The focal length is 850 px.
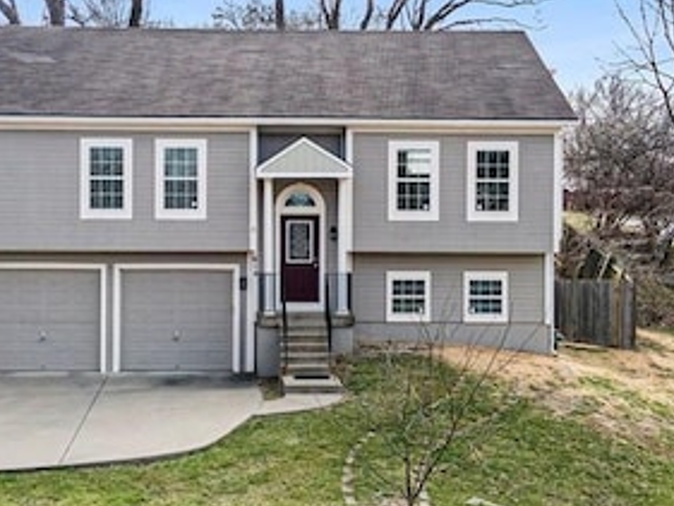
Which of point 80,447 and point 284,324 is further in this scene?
point 284,324

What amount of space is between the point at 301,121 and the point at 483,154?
336cm

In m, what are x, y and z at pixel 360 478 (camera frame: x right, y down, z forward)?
(0.24, 2.50, 9.45)

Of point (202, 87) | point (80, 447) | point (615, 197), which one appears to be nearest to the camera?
point (80, 447)

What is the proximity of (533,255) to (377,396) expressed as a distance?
503 centimetres

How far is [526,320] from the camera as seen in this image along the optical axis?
52.5 feet

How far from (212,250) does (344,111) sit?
3475mm

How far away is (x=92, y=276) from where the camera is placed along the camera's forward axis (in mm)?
14860

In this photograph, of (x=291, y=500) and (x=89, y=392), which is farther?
(x=89, y=392)

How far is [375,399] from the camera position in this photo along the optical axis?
486 inches

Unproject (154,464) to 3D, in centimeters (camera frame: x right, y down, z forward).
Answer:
(-215, 248, 979)

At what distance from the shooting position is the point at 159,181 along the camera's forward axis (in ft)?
48.4

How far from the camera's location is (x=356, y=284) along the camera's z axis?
616 inches

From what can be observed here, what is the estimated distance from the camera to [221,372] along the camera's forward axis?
14.9 meters

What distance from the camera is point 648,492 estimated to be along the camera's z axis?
391 inches

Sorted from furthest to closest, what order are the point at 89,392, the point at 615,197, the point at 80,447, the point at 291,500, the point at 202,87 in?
the point at 615,197, the point at 202,87, the point at 89,392, the point at 80,447, the point at 291,500

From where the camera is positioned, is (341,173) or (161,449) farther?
(341,173)

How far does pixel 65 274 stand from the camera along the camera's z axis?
14.8 m

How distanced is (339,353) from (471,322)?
273 centimetres

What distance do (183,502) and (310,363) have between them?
5338 millimetres

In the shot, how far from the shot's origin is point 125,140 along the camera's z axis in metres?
14.7

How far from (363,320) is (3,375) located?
6480mm

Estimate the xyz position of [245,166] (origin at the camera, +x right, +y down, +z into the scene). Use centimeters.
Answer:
(-165, -154, 1497)
